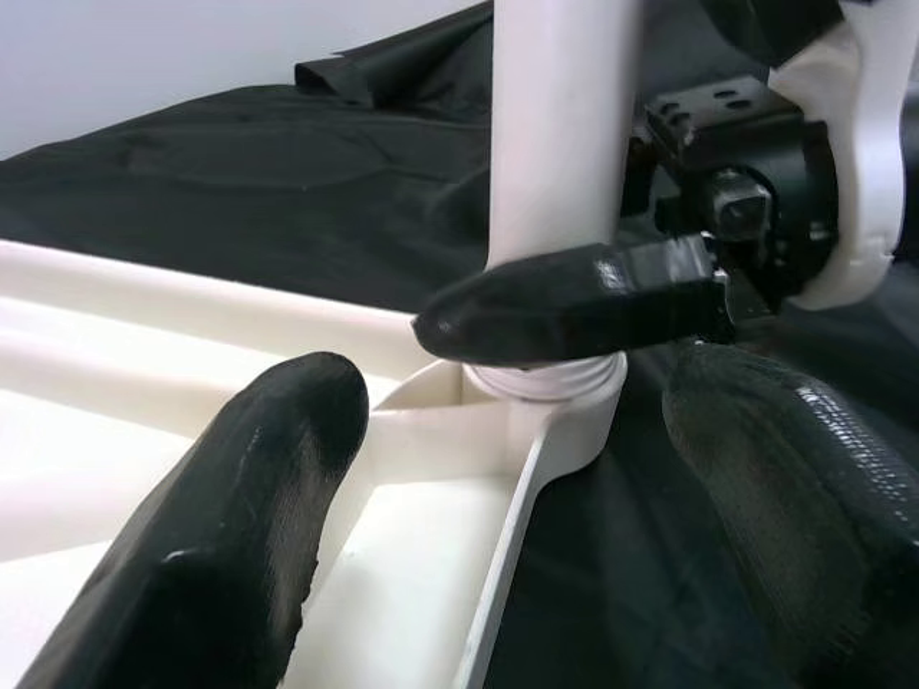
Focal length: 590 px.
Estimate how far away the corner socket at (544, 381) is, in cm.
19.4
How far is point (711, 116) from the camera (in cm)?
14.0
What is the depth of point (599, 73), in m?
0.135
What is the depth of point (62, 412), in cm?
20.9
